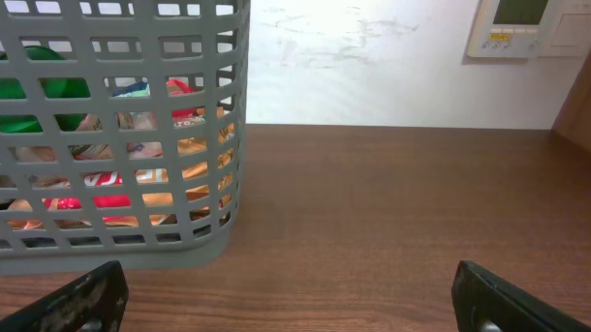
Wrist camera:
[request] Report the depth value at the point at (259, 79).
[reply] Its depth is about 58.4 centimeters.
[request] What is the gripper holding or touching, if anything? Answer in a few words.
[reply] Nothing, it looks empty.
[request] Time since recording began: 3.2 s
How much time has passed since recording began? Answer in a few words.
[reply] 3.2 seconds
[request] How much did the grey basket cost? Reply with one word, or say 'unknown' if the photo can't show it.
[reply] Unknown
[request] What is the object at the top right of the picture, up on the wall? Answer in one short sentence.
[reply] It is a pale control panel with a dark screen.
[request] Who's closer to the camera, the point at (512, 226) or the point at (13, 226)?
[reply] The point at (13, 226) is nearer the lens.
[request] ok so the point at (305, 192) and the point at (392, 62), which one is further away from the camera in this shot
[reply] The point at (392, 62) is more distant.
